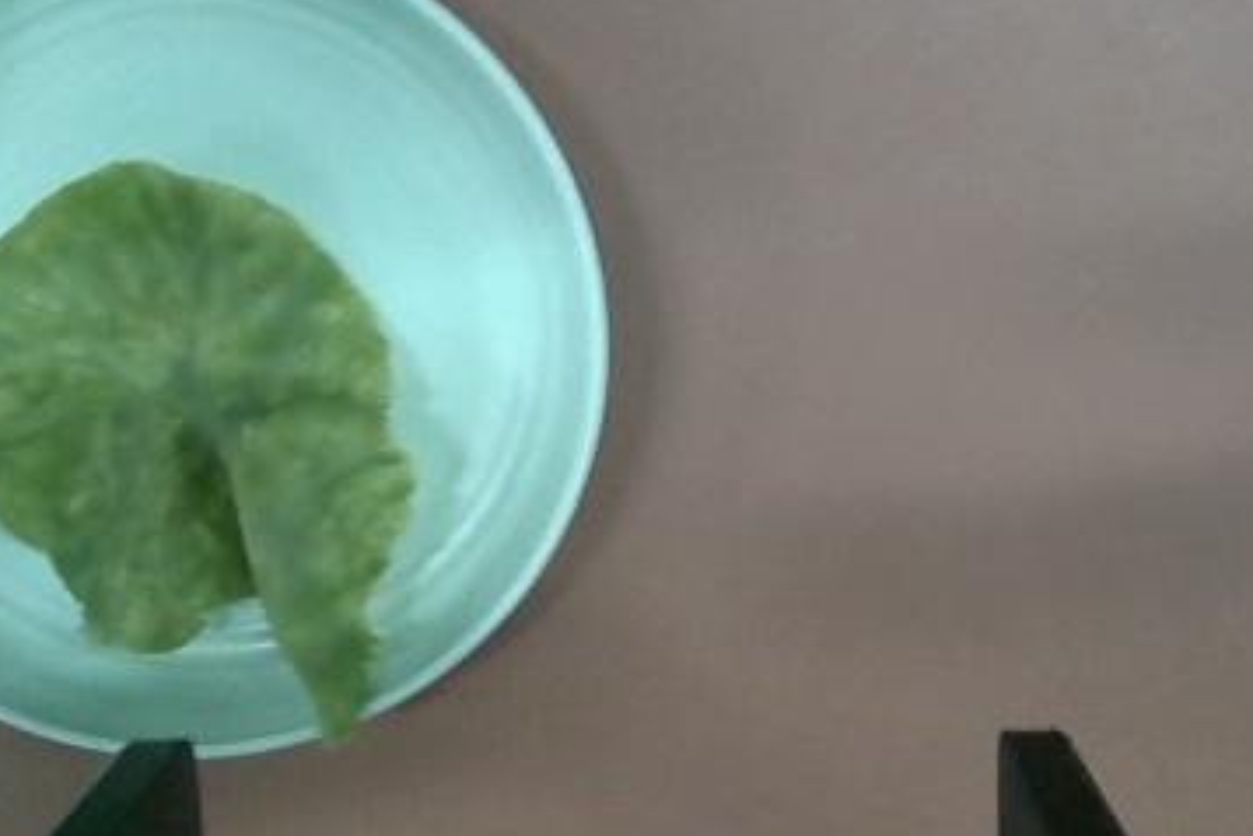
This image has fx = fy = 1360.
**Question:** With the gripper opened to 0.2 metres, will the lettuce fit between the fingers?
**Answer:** yes

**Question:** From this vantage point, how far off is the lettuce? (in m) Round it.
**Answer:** 0.32 metres

